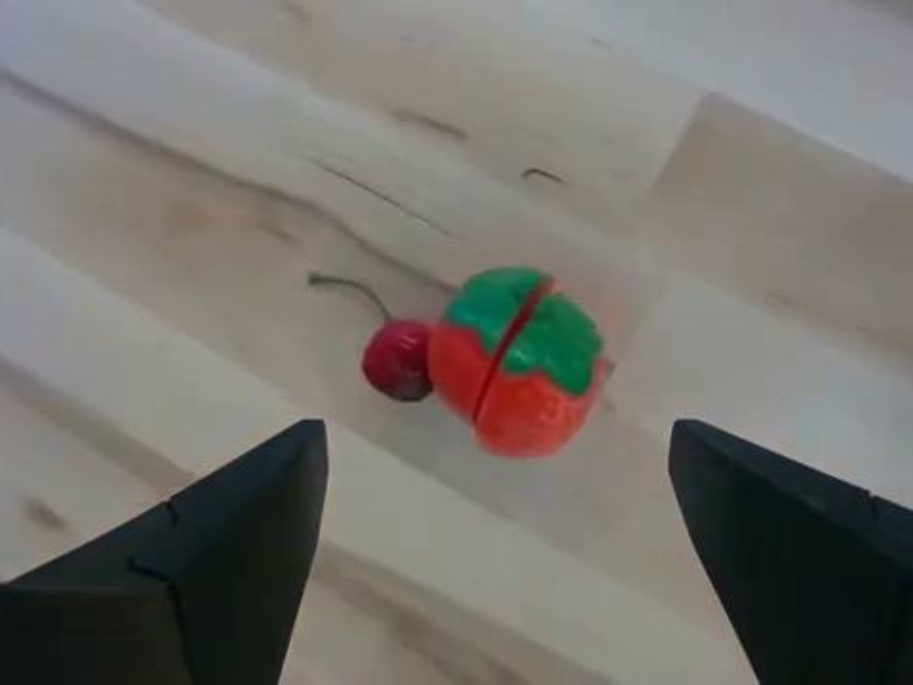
[INFO] claw tip to the cherry near (398, 358) distance: 3 in
